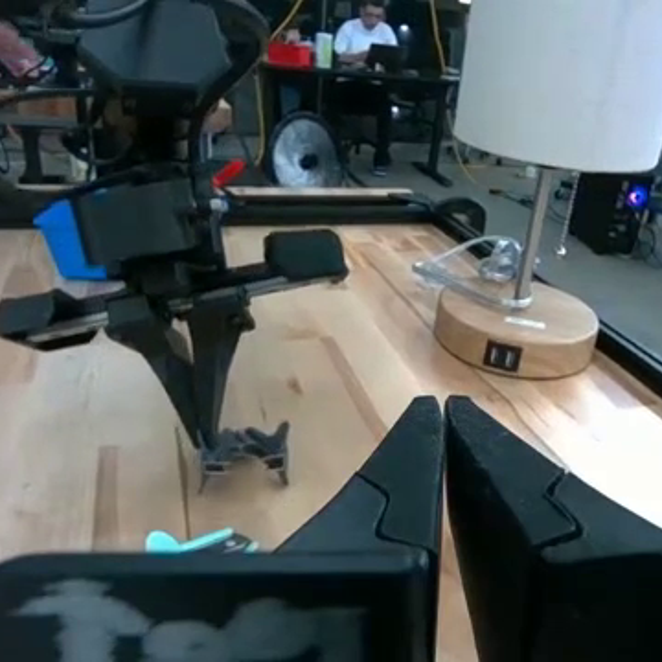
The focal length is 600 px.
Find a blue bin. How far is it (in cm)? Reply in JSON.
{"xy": [56, 223], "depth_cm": 52.7}
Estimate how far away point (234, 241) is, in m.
0.675
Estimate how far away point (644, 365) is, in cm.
48.5
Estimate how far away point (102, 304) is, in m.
0.326
